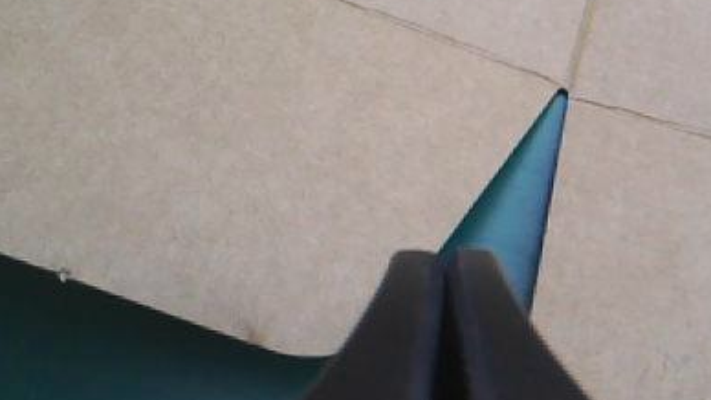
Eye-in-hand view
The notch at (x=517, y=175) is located 11.5 cm from the end effector's fingertips.
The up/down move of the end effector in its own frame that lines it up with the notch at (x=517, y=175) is 3.4 cm down.
